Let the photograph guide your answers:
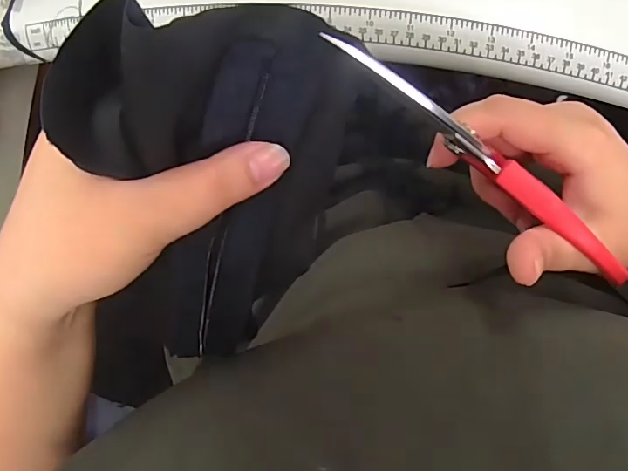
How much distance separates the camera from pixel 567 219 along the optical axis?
0.674ft

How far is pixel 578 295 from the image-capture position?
309 mm

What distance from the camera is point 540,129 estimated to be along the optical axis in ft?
0.68

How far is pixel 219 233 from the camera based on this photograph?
8.04 inches

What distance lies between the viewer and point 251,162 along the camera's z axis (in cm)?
18.2

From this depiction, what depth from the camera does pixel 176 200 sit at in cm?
17.5

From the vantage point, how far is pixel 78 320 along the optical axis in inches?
8.31

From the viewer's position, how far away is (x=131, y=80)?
0.15 meters
